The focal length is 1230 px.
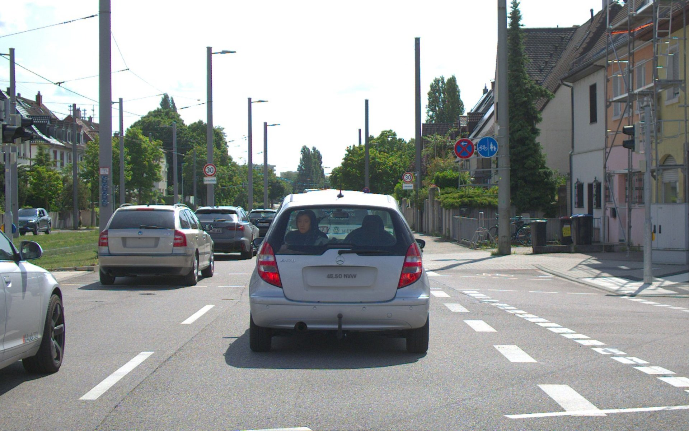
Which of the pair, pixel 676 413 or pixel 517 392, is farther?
pixel 517 392

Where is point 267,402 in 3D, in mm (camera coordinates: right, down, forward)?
(-535, 1355, 8771)

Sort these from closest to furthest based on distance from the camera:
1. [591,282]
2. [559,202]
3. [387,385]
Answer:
[387,385], [591,282], [559,202]

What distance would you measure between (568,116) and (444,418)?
50982 mm

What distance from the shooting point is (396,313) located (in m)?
11.0

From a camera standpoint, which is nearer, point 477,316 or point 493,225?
point 477,316

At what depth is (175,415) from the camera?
27.0ft

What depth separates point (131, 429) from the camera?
7.67 m

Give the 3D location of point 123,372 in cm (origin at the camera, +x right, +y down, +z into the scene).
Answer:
(-182, 133, 1022)

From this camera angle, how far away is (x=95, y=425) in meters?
7.76

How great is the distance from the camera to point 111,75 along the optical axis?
31749 millimetres

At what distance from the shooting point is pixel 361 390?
951cm

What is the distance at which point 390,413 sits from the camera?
8458 millimetres

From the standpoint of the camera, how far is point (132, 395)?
356 inches

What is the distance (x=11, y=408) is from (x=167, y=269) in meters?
12.8

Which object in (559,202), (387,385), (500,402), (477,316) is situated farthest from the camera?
(559,202)

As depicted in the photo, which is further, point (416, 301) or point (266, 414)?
point (416, 301)

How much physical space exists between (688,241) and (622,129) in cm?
1287

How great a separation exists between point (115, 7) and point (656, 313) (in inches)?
744

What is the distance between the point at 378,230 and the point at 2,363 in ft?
15.0

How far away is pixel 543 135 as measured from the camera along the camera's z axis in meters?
49.6

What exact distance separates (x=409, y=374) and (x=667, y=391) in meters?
2.12

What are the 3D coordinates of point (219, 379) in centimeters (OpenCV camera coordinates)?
(-99, 135, 993)
